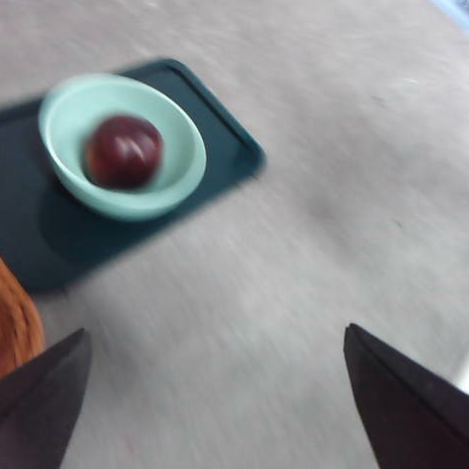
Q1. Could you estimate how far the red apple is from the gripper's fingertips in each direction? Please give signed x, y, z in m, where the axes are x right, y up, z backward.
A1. [-0.075, 0.085, -0.221]

